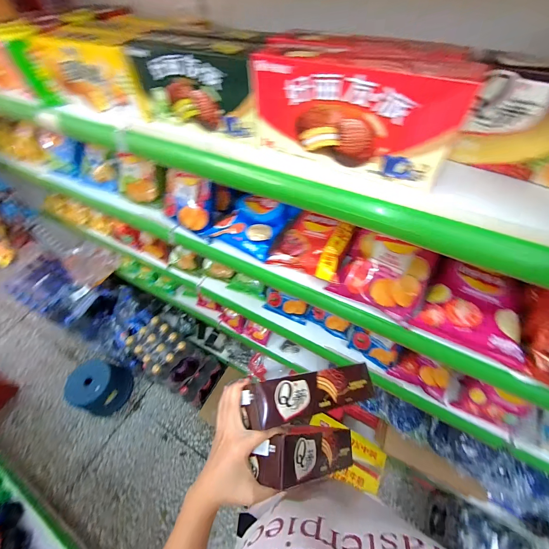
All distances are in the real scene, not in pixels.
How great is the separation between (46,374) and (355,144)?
2.062 meters

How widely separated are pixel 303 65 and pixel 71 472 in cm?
181.4

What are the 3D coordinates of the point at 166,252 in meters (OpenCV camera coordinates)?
(-0.366, -0.074, 0.874)

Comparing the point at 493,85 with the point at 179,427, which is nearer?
the point at 493,85

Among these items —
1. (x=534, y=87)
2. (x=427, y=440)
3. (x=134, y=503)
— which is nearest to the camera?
(x=534, y=87)

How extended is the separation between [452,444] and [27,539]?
153.1cm

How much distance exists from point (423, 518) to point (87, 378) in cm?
165.6

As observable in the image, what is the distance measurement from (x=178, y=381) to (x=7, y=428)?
99.0cm

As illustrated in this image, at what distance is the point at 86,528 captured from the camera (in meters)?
1.113

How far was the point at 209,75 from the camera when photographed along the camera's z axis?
13.86 inches

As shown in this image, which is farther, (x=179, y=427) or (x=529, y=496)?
(x=179, y=427)

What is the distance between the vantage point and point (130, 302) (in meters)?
1.259

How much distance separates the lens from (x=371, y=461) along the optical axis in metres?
0.950

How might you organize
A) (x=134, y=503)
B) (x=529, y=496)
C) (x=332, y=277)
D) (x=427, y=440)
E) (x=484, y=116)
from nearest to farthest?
(x=484, y=116), (x=332, y=277), (x=529, y=496), (x=427, y=440), (x=134, y=503)

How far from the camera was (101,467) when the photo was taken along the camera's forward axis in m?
1.248

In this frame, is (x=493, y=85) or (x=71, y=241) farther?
(x=71, y=241)

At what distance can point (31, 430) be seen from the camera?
1306mm

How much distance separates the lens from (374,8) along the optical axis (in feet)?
1.653

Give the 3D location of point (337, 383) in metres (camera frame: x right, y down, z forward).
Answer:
(0.102, 0.176, 0.416)

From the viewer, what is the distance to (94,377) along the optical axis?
4.282 feet

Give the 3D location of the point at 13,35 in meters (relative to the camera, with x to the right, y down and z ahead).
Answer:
(-0.467, -0.427, 0.461)

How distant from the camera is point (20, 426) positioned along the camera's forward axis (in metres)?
1.405

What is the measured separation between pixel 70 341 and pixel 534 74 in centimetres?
220.3
